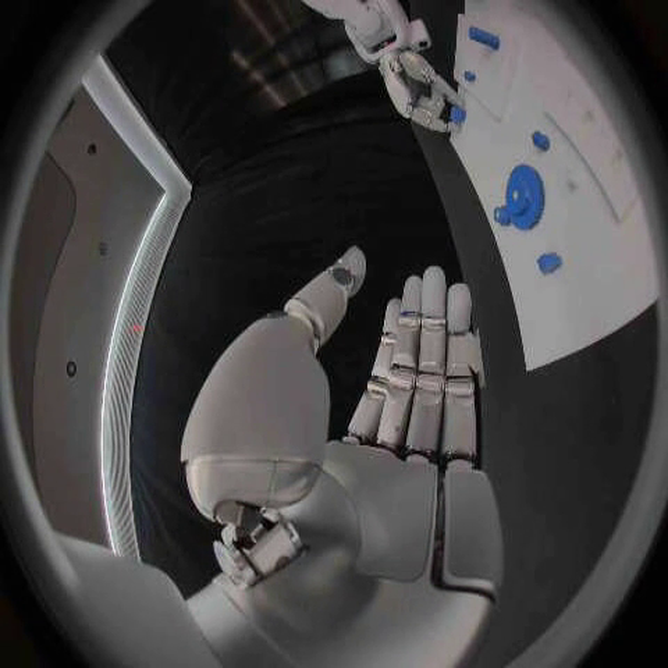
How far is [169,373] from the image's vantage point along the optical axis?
75.5cm

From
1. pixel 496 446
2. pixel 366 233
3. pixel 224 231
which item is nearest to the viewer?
pixel 496 446

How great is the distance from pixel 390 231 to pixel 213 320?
0.854 meters

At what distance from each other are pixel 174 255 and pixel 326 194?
3.966 ft

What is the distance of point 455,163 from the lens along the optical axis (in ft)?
0.972

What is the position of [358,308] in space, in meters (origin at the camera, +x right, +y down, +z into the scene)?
(0.069, -0.070, 0.623)

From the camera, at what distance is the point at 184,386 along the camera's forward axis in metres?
0.717

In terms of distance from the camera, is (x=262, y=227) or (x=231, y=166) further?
(x=231, y=166)

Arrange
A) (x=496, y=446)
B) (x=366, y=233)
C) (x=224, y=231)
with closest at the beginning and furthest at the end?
1. (x=496, y=446)
2. (x=366, y=233)
3. (x=224, y=231)

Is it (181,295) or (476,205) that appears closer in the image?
(476,205)

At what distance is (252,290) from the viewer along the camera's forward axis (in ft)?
2.563

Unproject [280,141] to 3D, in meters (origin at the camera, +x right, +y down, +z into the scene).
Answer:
(-0.453, -1.227, 1.153)

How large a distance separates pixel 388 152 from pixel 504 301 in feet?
3.354

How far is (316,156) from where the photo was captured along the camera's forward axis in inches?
38.45

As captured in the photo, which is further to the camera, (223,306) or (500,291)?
(223,306)

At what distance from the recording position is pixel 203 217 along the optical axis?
109.7cm

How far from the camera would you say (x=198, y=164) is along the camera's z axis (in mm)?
1189

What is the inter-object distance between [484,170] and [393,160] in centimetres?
83.7

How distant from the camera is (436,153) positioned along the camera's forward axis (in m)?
0.388

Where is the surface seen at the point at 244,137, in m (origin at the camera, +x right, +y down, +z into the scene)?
(-0.767, -1.299, 1.107)

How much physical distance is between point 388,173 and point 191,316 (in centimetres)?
119.8

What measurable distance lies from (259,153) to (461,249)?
1.581 meters

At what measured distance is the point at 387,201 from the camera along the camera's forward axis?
0.757 meters
